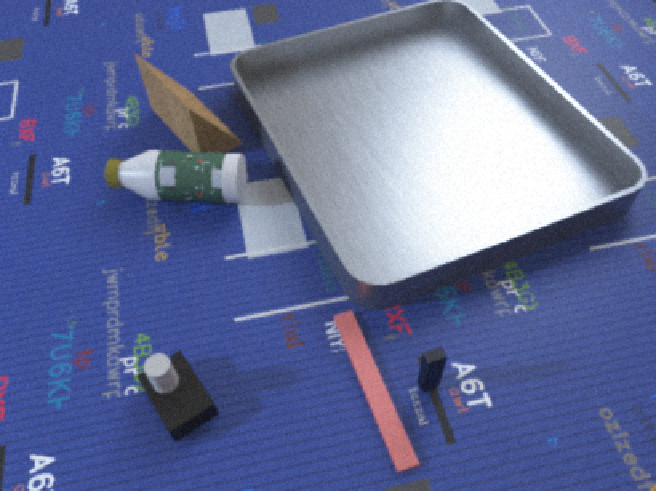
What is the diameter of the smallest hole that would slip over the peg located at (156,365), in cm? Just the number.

2.0

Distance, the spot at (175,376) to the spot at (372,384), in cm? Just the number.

16.3

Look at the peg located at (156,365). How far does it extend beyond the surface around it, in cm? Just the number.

3.0

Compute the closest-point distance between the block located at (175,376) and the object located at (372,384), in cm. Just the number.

12.1

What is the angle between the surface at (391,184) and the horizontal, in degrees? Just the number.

0

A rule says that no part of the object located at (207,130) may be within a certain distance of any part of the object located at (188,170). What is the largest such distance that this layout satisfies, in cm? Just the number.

2.1

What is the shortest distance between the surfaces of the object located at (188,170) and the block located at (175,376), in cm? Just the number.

17.7

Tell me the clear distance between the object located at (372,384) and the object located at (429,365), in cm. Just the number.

2.8

